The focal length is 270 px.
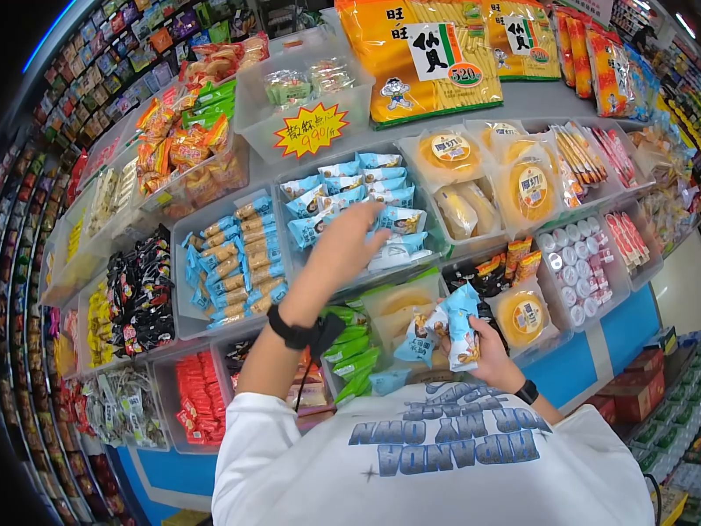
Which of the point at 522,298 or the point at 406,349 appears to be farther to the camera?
the point at 522,298

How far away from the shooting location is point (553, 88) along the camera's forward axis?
58.5cm

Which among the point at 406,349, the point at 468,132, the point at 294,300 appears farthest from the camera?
the point at 468,132

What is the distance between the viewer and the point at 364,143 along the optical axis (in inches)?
22.50

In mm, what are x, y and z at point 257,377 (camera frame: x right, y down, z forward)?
(-135, 158, 340)

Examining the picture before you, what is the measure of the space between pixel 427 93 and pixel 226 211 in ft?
1.84

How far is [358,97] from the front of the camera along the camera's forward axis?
0.52m

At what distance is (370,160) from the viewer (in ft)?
1.86

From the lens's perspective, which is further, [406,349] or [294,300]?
[406,349]

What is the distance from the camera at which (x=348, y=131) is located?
1.888 ft

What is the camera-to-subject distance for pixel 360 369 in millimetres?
541

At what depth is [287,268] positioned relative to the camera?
526mm

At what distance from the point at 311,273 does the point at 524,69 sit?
92.7 centimetres

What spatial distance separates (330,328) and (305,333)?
49 mm

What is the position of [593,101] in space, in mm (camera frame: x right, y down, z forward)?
(878, -636, 553)

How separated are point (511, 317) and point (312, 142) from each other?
597 mm

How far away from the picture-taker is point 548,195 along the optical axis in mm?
418

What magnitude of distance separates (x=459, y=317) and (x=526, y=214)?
0.24m

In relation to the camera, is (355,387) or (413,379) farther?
(355,387)

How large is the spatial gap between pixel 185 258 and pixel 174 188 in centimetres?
18.5

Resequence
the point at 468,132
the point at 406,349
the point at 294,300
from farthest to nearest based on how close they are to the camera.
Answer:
the point at 468,132 → the point at 406,349 → the point at 294,300

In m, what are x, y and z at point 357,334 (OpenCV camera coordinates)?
(0.014, 0.154, 0.567)

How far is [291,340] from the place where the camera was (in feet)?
1.08
